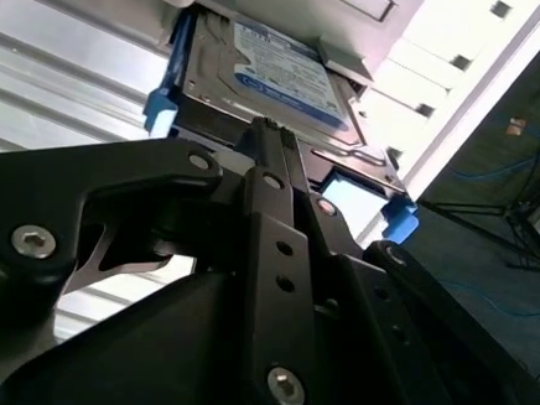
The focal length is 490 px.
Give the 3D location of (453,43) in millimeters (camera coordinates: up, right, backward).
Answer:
(106, 122, -331)

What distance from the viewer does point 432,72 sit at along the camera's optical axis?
0.342 metres

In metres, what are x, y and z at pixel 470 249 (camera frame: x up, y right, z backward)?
(-0.140, 0.603, -1.537)

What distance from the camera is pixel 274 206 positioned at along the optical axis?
4.39 inches

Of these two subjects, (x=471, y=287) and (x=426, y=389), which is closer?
(x=426, y=389)

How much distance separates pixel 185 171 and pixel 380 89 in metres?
0.269

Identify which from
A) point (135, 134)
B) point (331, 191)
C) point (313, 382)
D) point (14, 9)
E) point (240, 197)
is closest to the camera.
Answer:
point (313, 382)

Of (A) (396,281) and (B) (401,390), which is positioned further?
(A) (396,281)

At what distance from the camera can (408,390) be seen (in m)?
0.075

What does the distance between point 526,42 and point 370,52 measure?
0.106 metres

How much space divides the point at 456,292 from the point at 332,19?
59.52 inches

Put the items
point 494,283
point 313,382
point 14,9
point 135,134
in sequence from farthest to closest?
point 494,283
point 135,134
point 14,9
point 313,382

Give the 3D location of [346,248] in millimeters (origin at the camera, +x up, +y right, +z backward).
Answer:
(-10, 17, -116)

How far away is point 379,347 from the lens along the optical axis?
0.269 ft

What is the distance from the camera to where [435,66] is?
339 millimetres

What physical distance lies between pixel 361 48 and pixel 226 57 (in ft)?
0.429

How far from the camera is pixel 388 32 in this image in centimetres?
31.4

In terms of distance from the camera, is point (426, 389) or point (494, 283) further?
point (494, 283)

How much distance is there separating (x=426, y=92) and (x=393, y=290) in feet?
0.924

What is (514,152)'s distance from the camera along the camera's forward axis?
1338 millimetres

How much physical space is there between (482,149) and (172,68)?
4.169 ft

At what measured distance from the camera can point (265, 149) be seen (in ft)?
0.458

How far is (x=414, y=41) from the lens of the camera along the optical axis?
32.8 cm
